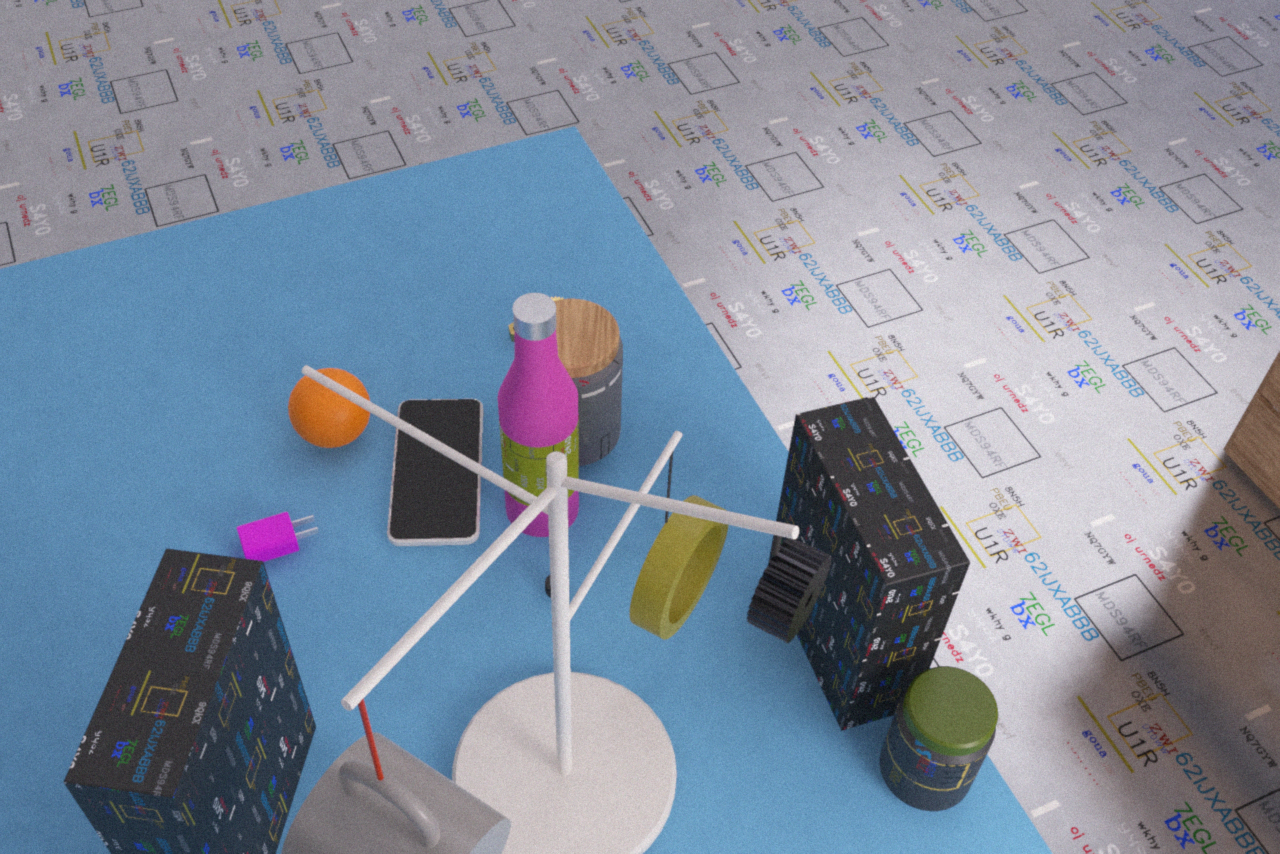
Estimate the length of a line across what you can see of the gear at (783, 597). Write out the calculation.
Actual span ~ 4.5 cm
Endpoints: (767, 631), (809, 546)
Span in the image = sqrt((809 - 767)**2 + (631 - 546)**2) = 95 px
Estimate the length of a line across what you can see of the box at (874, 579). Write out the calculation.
Actual span ~ 20.4 cm
Endpoints: (797, 413), (918, 674)
Span in the image = sqrt((918 - 797)**2 + (674 - 413)**2) = 288 px
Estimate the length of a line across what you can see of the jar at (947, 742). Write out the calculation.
Actual span ~ 6.3 cm
Endpoints: (894, 716), (983, 760)
Span in the image = sqrt((983 - 894)**2 + (760 - 716)**2) = 99 px
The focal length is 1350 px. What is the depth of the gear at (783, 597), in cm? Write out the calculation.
Depth = focal length * actual span / span in the image = 1350 * 4.5 / 95 = 63.9 cm
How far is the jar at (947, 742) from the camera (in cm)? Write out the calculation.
Depth = focal length * actual span / span in the image = 1350 * 6.3 / 99 = 85.9 cm
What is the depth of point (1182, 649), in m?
2.059
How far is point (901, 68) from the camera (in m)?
3.007
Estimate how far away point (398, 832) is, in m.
0.675
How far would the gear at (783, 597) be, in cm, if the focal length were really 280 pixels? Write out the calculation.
Depth = focal length * actual span / span in the image = 280 * 4.5 / 95 = 13.3 cm
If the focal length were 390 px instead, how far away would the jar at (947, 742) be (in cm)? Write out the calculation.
Depth = focal length * actual span / span in the image = 390 * 6.3 / 99 = 24.8 cm
